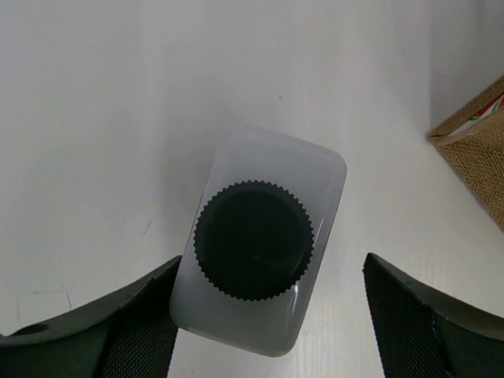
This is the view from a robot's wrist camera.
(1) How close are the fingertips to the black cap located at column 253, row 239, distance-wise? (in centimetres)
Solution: 5.4cm
